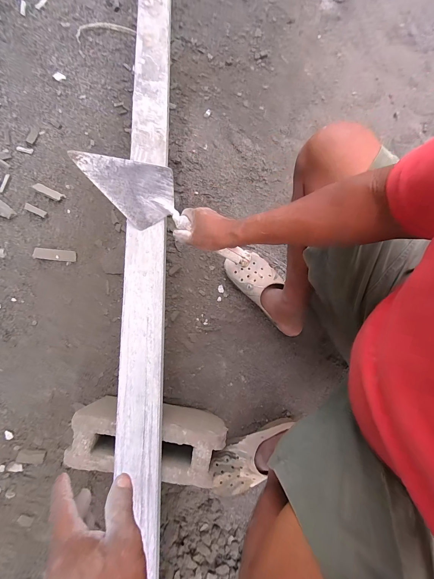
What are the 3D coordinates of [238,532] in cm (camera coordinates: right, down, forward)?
(5.3, 61.4, 64.9)

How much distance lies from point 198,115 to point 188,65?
8.12 inches

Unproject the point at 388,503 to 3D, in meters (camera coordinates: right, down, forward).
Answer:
(0.206, 0.257, 0.309)

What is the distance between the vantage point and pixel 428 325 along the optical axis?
0.217 metres

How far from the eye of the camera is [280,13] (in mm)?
932

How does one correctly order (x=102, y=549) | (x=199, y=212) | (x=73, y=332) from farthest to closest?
(x=73, y=332), (x=199, y=212), (x=102, y=549)

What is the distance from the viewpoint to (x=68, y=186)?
780mm

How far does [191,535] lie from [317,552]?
20.91 inches

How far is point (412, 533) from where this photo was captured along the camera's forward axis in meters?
0.284

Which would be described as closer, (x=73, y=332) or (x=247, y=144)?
(x=73, y=332)

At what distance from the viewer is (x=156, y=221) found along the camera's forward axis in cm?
53.0

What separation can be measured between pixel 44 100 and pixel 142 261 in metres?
0.770

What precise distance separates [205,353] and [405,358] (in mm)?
522

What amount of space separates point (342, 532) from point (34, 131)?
1167mm

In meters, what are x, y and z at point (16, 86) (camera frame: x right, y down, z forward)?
(-0.643, -0.651, 0.824)

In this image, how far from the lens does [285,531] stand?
1.053 feet

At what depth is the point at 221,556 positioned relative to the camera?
632 mm

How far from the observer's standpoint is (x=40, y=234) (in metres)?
0.736

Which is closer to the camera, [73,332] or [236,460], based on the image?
[236,460]

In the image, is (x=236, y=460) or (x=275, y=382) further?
(x=275, y=382)

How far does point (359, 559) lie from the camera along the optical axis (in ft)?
0.876

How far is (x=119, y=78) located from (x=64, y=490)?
1141mm

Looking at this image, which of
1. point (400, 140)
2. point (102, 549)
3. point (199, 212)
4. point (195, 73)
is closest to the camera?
point (102, 549)
